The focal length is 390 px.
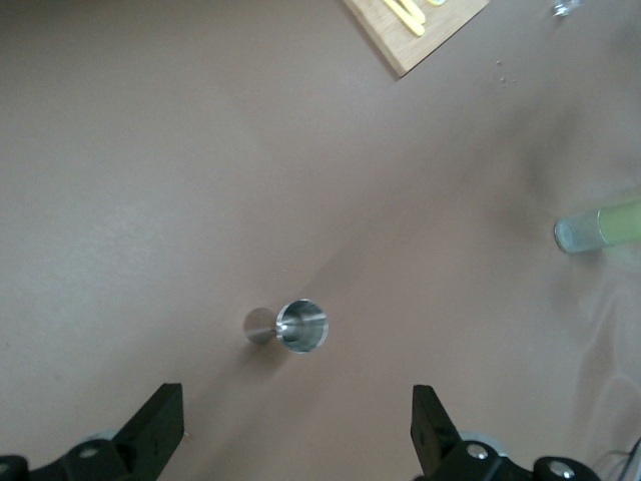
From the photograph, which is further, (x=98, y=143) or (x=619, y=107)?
(x=619, y=107)

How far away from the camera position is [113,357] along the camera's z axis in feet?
1.222

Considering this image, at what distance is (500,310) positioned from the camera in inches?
25.20

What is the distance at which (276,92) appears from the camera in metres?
0.515

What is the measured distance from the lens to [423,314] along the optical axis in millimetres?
562

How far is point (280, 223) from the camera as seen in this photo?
0.482 meters

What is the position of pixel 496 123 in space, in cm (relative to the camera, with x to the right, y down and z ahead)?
(32.5, -22.8, 72.8)

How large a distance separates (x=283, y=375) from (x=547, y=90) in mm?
820

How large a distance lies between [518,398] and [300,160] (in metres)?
0.509

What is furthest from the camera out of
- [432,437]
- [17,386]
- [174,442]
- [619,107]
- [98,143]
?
[619,107]

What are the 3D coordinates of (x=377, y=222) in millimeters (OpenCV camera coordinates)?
(75, -31, 553)

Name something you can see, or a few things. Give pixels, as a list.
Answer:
- small metal jigger (299,327)

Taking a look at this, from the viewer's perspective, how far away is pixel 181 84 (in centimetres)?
45.5

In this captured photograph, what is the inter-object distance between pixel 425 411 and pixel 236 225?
364 mm

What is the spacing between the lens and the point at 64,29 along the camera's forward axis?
1.330 ft

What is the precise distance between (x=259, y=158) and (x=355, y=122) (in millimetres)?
166

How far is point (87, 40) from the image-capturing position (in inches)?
16.31

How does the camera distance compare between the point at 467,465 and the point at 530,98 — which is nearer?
the point at 467,465
